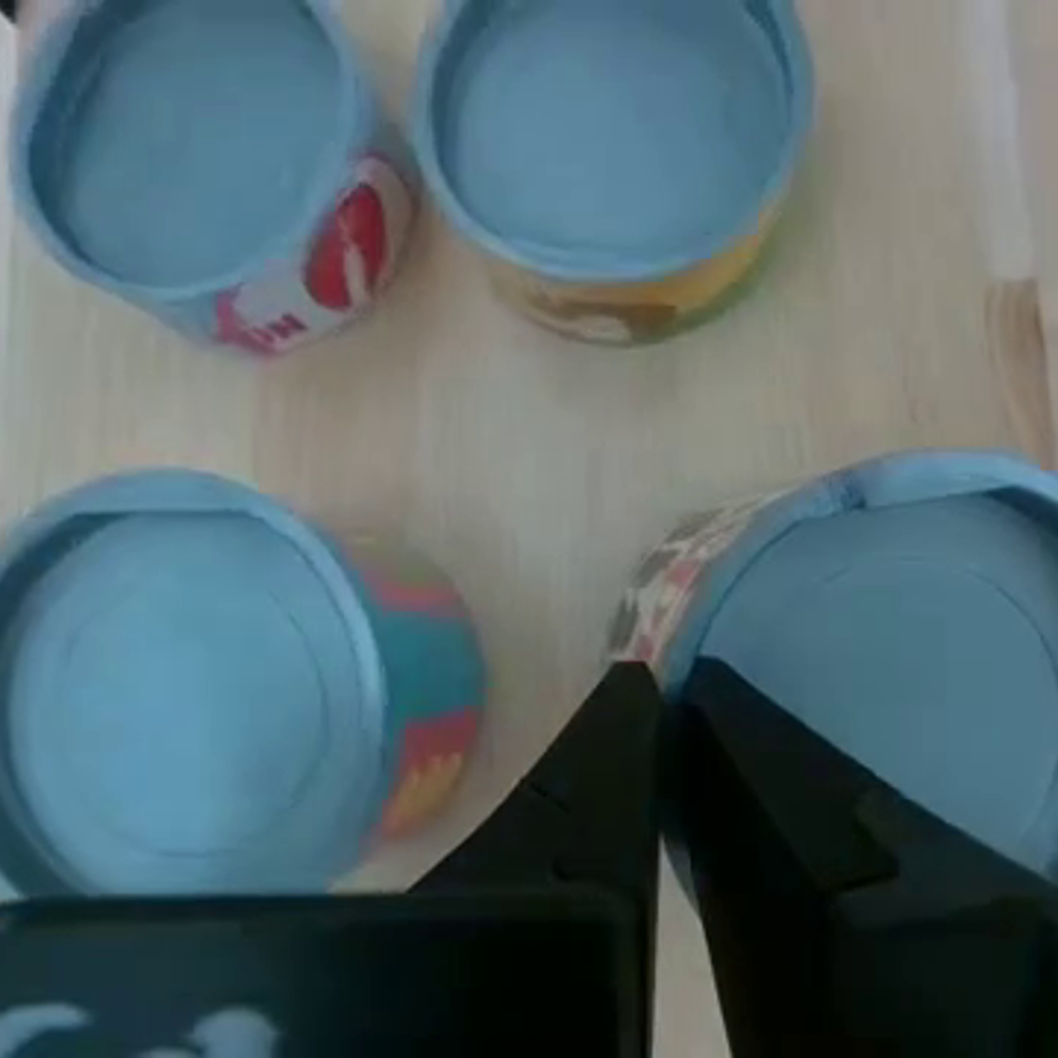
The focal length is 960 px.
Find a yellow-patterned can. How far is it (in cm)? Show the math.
Location: (645, 177)
Opposite edges: (424, 171), (792, 171)
Span in pixels = 792 - 424 = 368 px
Physical span ≈ 6.0 cm
Distance from the camera = focal length * physical span / span in pixels = 960 * 6.0 / 368 = 15.7 cm
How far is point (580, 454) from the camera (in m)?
0.219
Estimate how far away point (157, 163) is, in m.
0.171
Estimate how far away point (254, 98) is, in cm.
16.9
